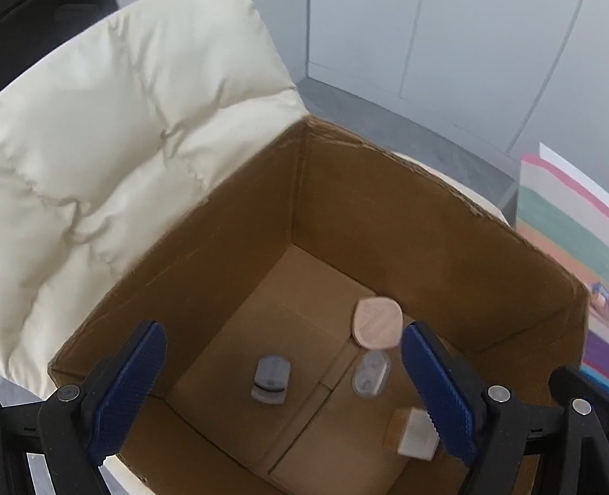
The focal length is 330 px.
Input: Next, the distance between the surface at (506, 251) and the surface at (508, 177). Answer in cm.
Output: Close to 108.4 cm.
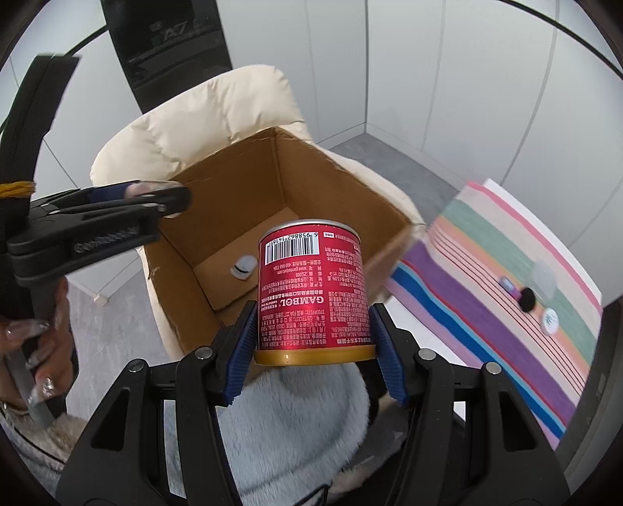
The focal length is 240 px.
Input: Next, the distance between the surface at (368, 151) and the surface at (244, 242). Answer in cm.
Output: Close to 107.0 cm.
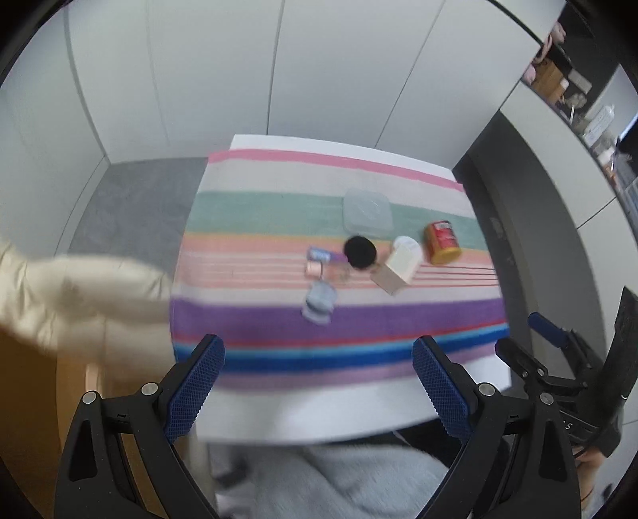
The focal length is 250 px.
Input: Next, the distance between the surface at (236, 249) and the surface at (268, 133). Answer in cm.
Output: Close to 76.8 cm.
